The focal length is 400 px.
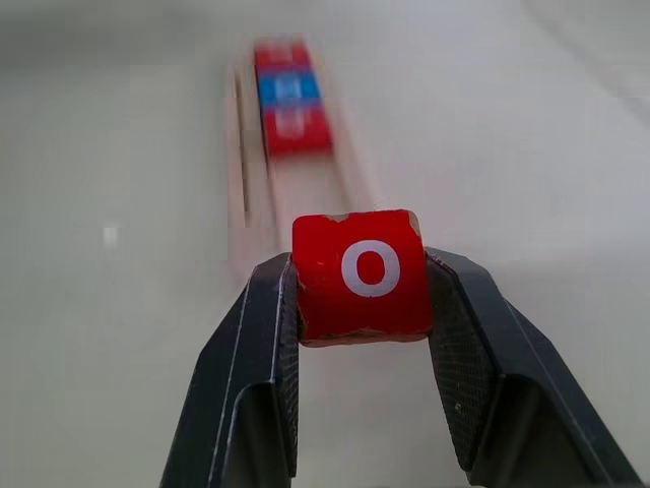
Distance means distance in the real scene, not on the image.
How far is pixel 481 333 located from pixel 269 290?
3.9 centimetres

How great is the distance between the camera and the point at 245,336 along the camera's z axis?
6.6 centimetres

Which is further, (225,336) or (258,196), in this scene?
(258,196)

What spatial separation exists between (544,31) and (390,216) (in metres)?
0.236

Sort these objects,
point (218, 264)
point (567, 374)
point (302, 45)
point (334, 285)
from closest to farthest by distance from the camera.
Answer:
point (567, 374) < point (334, 285) < point (218, 264) < point (302, 45)

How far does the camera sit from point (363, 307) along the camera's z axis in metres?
0.089

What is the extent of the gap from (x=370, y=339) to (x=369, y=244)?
0.072 feet

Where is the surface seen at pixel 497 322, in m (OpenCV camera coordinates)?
(0.029, 0.013, 0.065)

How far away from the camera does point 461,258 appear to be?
0.089 meters

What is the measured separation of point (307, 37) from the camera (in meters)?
0.246

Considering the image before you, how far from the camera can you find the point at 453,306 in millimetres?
74

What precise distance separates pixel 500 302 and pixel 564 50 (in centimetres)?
24.2

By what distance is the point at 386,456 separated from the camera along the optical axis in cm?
8.9

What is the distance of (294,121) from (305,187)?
37mm

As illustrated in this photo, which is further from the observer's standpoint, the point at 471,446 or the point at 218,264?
the point at 218,264

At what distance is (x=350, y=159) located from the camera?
7.37 inches

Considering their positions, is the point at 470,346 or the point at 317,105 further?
the point at 317,105

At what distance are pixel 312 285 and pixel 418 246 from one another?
2.7 cm

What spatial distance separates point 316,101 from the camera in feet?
0.657

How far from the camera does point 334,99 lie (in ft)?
0.697

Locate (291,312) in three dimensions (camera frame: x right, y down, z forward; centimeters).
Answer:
(-0.6, 1.4, 8.0)

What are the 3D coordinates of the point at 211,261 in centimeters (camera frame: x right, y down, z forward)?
(-4.3, 0.7, 15.8)

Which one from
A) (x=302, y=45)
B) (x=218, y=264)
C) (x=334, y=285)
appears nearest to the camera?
(x=334, y=285)
